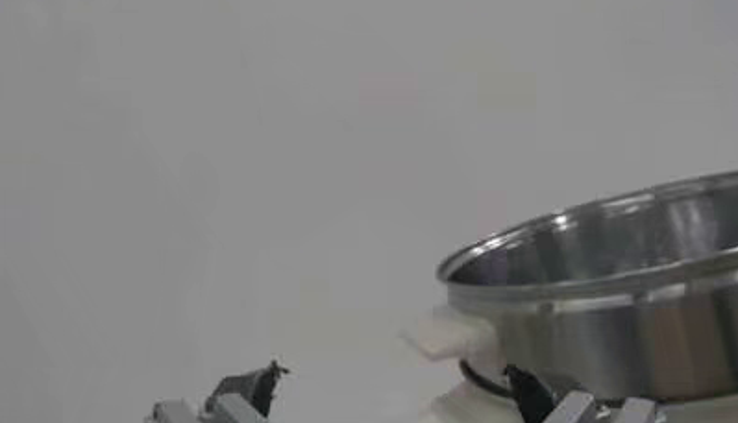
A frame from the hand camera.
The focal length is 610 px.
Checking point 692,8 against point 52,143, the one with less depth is point 52,143.
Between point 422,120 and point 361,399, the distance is 33.5 centimeters.
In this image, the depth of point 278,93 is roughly 66.3 centimeters.
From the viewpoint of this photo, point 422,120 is 69.6 centimeters away.
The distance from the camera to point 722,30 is 81.5 centimeters.
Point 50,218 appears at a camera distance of 64.1 centimeters.
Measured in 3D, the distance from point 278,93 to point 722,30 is 59.6 centimeters.
